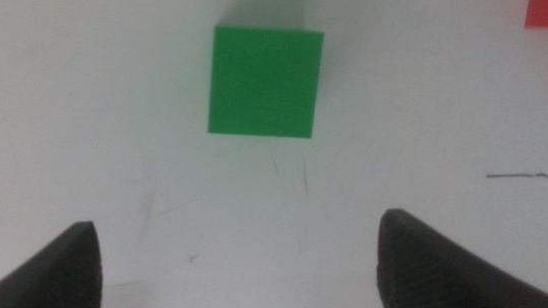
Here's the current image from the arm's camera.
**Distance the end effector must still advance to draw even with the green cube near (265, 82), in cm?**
Around 10.0cm.

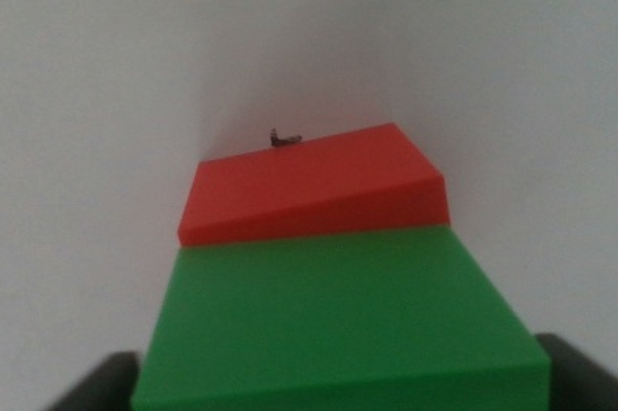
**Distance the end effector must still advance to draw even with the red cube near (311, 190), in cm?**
Around 2.6cm.

